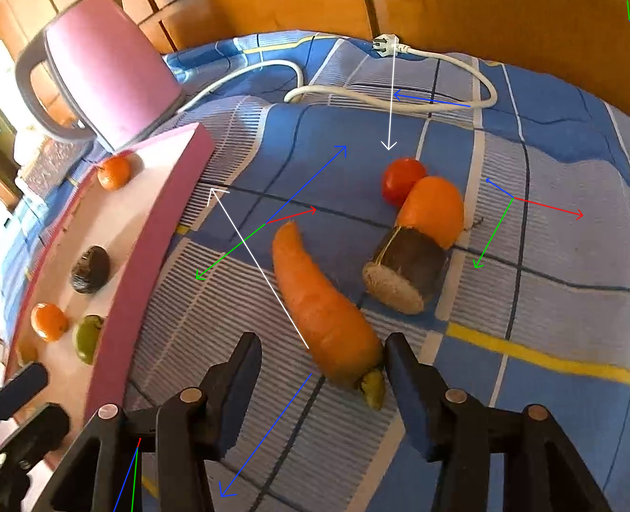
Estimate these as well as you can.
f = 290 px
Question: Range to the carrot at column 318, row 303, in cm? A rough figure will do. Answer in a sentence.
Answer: From where the picture was taken, the carrot at column 318, row 303 is about 12cm away.

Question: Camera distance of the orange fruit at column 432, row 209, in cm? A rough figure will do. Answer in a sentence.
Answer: The z-distance from the camera to the orange fruit at column 432, row 209 is 13cm.

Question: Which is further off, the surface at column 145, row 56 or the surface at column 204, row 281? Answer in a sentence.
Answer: Of the two, the surface at column 145, row 56 and the surface at column 204, row 281, the farther is the surface at column 145, row 56.

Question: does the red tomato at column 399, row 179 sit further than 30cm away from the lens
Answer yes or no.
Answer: No

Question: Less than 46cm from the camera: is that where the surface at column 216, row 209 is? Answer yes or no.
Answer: Yes

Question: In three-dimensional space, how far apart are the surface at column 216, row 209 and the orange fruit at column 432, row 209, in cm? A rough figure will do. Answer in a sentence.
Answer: The orange fruit at column 432, row 209 lies at a distance from the surface at column 216, row 209 of about 15cm.

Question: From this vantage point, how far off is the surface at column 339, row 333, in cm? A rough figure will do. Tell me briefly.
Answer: The surface at column 339, row 333 sits 11cm from the camera.

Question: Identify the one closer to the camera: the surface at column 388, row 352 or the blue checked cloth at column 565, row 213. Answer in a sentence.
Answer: Of the surface at column 388, row 352 and the blue checked cloth at column 565, row 213, the shallower in depth is the surface at column 388, row 352.

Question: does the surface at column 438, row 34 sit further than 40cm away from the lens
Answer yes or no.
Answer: No

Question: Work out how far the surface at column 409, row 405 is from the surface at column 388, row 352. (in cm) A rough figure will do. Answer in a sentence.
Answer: The straight-line distance between the surface at column 409, row 405 and the surface at column 388, row 352 is 3cm.

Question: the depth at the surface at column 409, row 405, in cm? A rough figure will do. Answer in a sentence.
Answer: The z-distance from the camera to the surface at column 409, row 405 is 8cm.

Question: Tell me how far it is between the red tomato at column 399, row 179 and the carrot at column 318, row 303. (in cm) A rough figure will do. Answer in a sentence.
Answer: In the real scene, the red tomato at column 399, row 179 and the carrot at column 318, row 303 are separated by 9cm, point to point.

